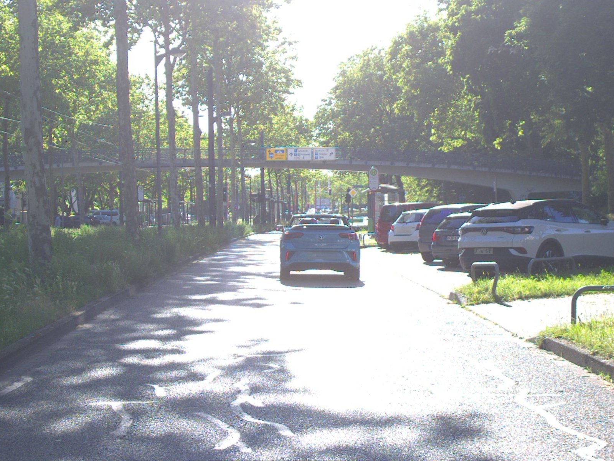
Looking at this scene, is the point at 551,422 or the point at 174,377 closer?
the point at 551,422

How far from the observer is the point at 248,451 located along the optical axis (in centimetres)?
831

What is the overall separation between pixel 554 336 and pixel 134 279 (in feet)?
34.3

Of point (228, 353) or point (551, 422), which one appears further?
point (228, 353)

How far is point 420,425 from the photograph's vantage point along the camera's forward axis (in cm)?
940

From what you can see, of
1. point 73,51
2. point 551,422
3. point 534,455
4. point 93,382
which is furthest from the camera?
point 73,51

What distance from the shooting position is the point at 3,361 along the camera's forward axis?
11801 millimetres

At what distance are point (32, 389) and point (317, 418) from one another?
2770 mm

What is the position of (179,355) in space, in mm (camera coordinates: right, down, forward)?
(-1335, 1299, 13794)

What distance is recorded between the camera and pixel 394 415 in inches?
391

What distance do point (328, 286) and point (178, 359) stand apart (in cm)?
1323

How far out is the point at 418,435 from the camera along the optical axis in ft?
29.9

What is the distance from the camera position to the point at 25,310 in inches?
634

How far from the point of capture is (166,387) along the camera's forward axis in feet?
36.9

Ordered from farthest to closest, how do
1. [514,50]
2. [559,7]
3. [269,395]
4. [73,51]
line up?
[73,51]
[514,50]
[559,7]
[269,395]

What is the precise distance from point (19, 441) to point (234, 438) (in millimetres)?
1421

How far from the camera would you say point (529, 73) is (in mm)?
48629

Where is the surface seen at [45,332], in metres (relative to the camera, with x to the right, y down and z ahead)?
(-2.88, 1.11, 14.39)

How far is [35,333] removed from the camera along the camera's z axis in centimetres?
1418

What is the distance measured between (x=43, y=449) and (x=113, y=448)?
0.45 m

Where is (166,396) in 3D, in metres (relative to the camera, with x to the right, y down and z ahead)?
(-1.15, 1.35, 10.77)

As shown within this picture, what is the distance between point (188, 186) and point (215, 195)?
39.9ft
